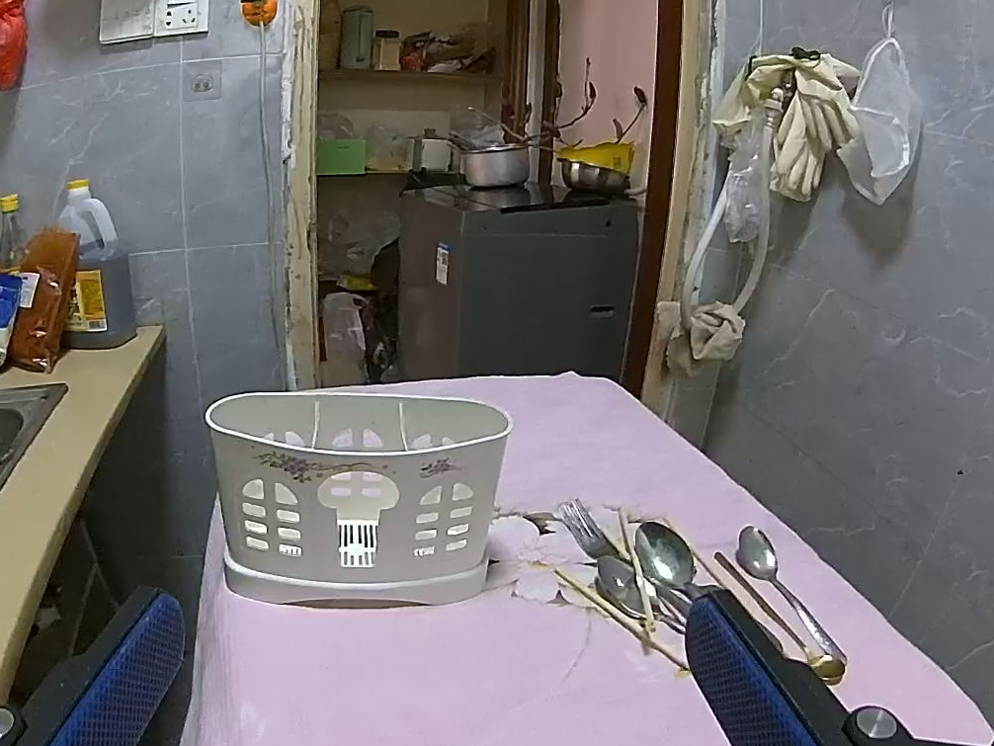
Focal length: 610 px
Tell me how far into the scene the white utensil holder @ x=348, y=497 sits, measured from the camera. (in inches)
Roughly 13.9 in.

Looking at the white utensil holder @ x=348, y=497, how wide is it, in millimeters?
Around 175 mm, I'd say.

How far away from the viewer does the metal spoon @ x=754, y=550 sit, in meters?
I'd say 0.420 m.

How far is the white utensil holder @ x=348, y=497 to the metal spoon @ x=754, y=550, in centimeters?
Roughly 31.2 cm.

